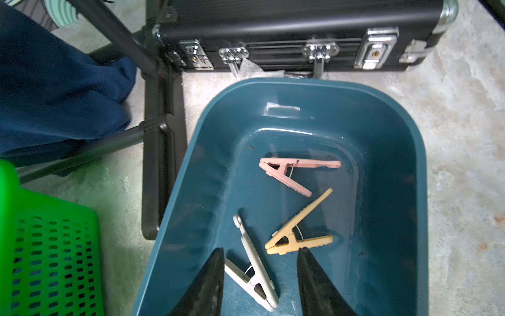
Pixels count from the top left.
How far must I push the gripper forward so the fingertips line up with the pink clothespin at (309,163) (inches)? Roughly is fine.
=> 4 inches
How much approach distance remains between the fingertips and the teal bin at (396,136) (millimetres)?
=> 64 millimetres
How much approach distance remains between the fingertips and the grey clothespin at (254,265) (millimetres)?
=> 39 millimetres
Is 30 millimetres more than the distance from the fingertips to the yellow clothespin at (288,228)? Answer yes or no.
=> No
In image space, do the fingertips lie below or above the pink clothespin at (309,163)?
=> Below
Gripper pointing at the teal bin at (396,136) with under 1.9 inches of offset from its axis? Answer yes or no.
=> No
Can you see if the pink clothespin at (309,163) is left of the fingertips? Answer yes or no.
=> No
